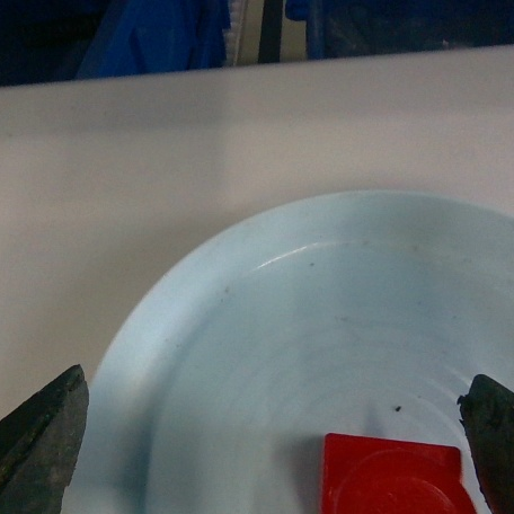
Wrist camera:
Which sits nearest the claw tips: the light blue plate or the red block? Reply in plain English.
Closer one's the red block.
